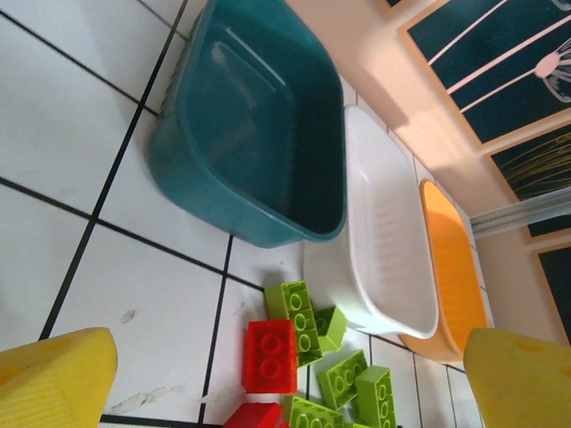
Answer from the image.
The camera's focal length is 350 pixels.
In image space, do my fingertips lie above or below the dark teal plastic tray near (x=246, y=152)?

below

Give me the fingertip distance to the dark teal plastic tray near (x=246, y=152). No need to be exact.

about 0.25 m

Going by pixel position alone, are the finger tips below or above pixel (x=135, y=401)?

above

